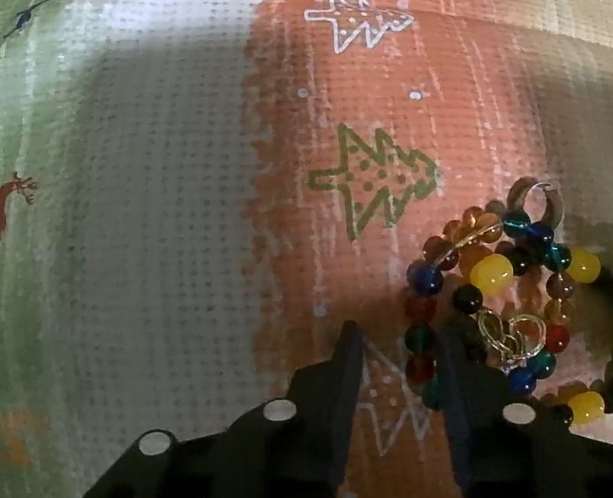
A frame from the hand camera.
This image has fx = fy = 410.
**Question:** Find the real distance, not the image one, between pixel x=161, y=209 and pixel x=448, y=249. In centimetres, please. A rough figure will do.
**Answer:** Close to 9 cm.

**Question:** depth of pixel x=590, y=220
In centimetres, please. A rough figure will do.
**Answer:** It's roughly 13 cm from the lens.

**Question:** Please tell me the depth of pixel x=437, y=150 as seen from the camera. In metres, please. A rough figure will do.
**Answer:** 0.13 m.

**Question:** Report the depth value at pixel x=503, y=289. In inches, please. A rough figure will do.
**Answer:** Pixel x=503, y=289 sits about 5 in away.

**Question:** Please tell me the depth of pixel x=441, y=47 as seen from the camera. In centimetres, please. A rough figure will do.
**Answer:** I'd say 14 cm.

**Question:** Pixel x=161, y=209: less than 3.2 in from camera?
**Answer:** Nope.

